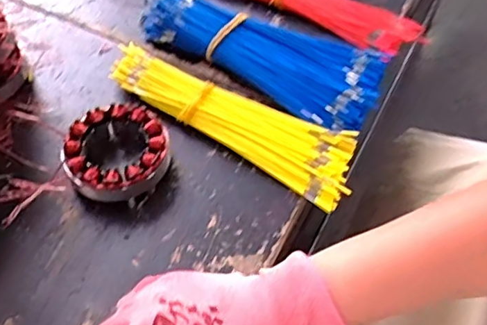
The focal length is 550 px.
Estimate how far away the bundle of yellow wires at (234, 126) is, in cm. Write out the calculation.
Opposite edges: (110, 77), (347, 170)
Physical size ≈ 23.2 cm
Size in the image = √((347 - 110)² + (170 - 77)²) = 255 px
Distance from the camera = focal length × physical size / size in the image = 550 × 23.2 / 255 = 50.0 cm
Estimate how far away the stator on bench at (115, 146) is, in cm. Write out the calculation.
Opposite edges: (59, 154), (170, 154)
Physical size ≈ 9.5 cm
Size in the image = 170 - 59 = 111 px
Distance from the camera = focal length × physical size / size in the image = 550 × 9.5 / 111 = 47.1 cm
